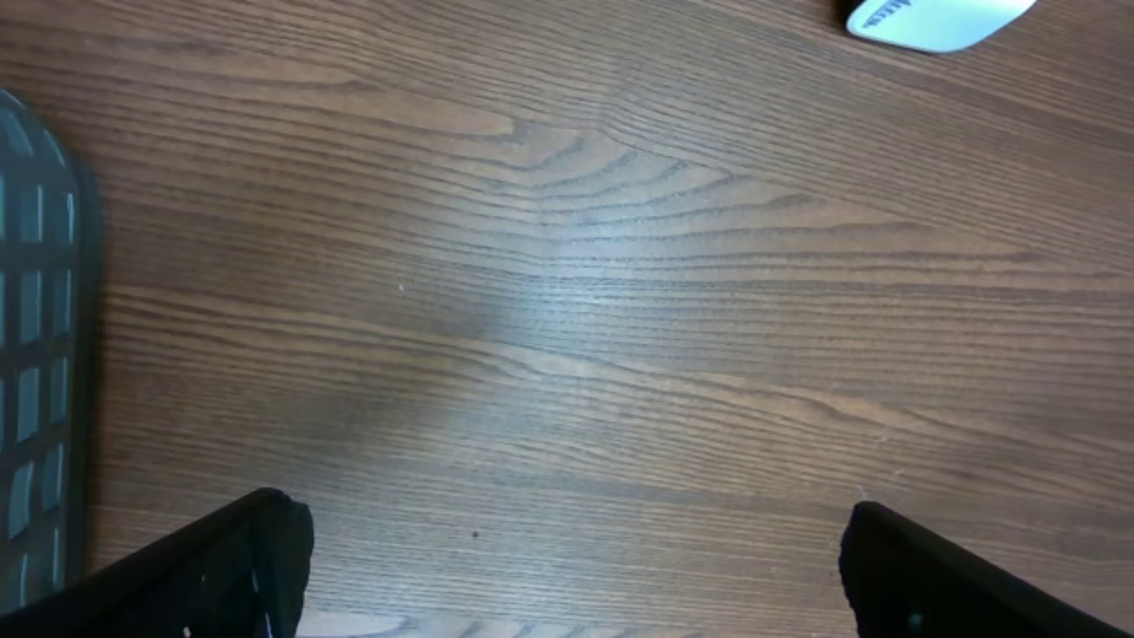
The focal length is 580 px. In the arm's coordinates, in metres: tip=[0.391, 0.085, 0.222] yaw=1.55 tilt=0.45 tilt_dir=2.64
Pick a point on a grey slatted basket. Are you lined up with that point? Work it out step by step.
Grey slatted basket: at (48, 197)
Where the gripper would land: (476, 354)
Error right in the picture ≈ -0.169 m
Error up in the picture ≈ 0.071 m
Picture right, in the arm's axes = (cos(yaw), sin(yaw)) = (cos(1.55), sin(1.55)) = (0.021, 1.000)
Picture up, in the arm's axes = (-sin(yaw), cos(yaw)) = (-1.000, 0.021)
Move = error right × picture right + error up × picture up = -0.169 × (0.021, 1.000) + 0.071 × (-1.000, 0.021) = (-0.075, -0.168) m
Goal = tip + move = (0.391, 0.085) + (-0.075, -0.168) = (0.316, -0.083) m
Distance to move = √((-0.075)² + (-0.168)²) = 0.184 m
Lined up (within 0.02 m)? 0.184 ≥ 0.02, so no
